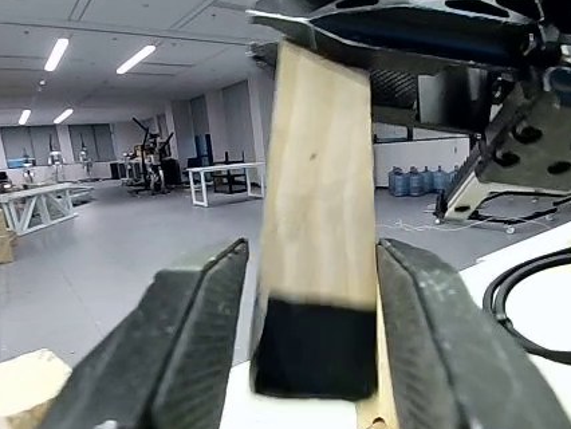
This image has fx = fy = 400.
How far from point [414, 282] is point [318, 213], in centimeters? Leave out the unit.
3.9
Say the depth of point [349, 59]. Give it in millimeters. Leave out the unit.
117
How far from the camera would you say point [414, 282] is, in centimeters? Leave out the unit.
6.9
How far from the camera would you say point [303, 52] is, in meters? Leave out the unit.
0.117
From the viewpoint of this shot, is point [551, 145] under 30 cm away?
Yes.
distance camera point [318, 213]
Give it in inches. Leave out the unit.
4.0
